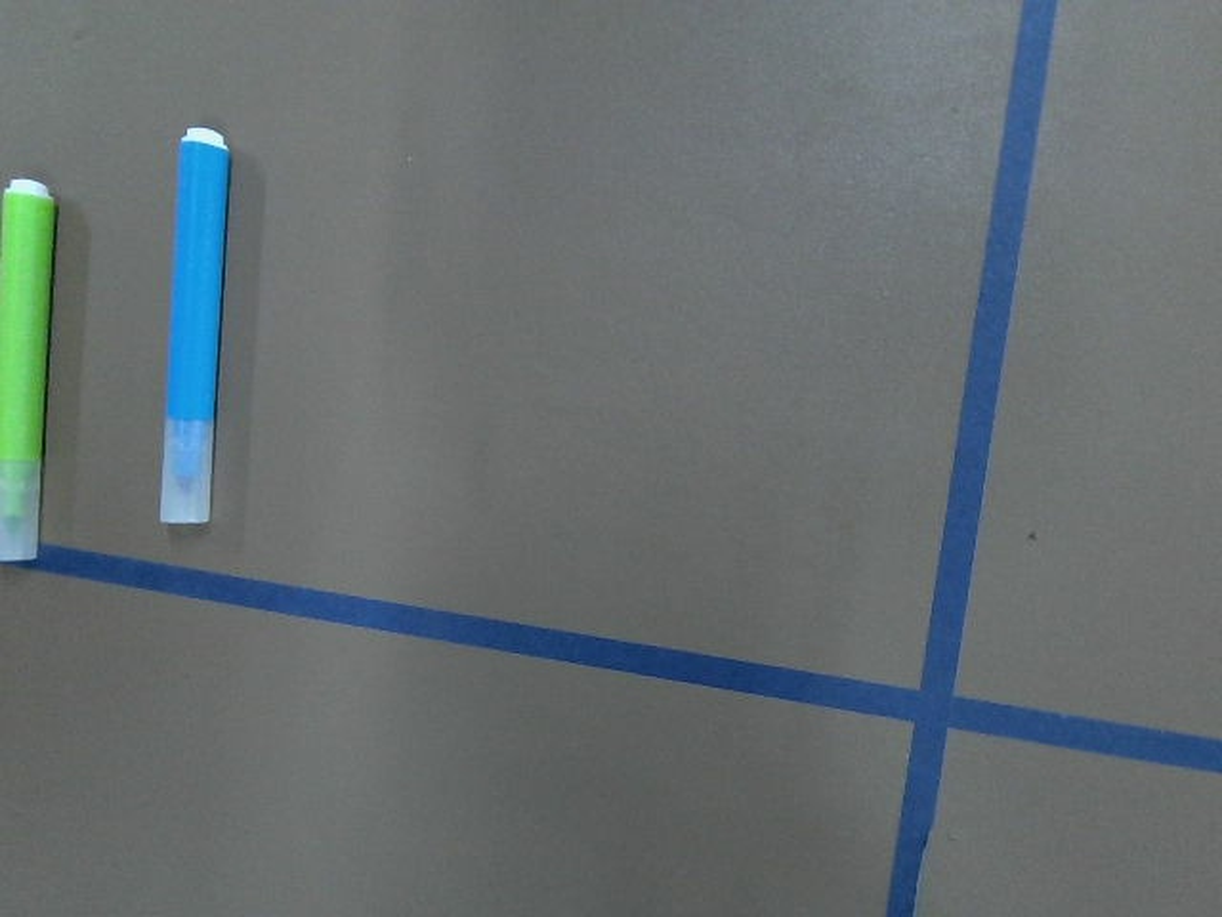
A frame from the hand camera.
Operator: Estimate the physical length of the blue pen at column 195, row 325 from the picture. Measure in m.
Robot: 0.135 meters
Operator: Any idea how far the green pen at column 23, row 363 is from the blue pen at column 195, row 325, in m?
Robot: 0.065 meters
